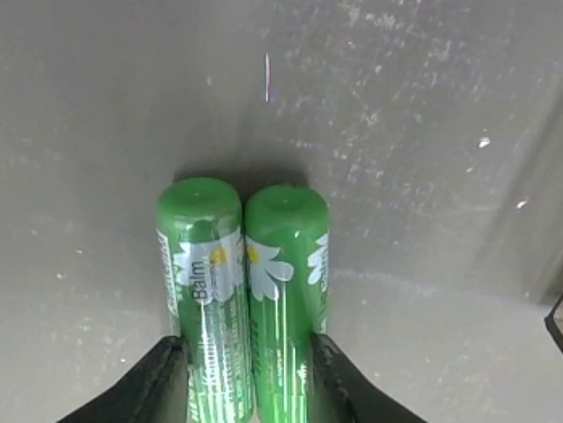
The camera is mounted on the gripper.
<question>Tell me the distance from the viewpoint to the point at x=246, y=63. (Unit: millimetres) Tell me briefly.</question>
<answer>From where the picture was taken, the point at x=246, y=63 is about 129 mm away.</answer>
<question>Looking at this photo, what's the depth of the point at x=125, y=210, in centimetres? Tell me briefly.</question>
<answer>The camera sees the point at x=125, y=210 at a depth of 14.2 cm.</answer>
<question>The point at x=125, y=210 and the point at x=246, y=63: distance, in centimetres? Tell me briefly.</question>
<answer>The estimated distance from the point at x=246, y=63 to the point at x=125, y=210 is 4.3 cm.</answer>
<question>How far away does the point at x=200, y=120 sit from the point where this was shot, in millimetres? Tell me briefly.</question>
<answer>From the viewpoint of this photo, the point at x=200, y=120 is 134 mm away.</answer>
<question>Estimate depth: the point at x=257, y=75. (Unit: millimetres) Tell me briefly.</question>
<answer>The distance from the camera to the point at x=257, y=75 is 130 mm.</answer>
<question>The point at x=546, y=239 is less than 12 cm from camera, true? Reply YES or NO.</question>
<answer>NO</answer>
